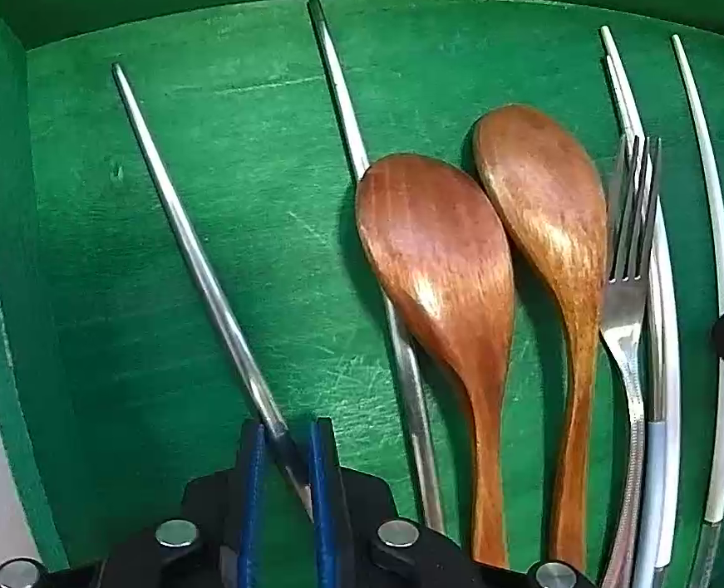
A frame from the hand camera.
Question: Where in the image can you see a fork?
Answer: 633,237

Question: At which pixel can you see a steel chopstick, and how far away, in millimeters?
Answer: 187,237, 123 millimeters

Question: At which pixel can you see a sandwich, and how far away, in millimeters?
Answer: Can't see any sandwich

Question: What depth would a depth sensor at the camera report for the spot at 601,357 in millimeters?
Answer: ~152 millimeters

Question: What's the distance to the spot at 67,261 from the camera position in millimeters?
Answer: ~115 millimeters

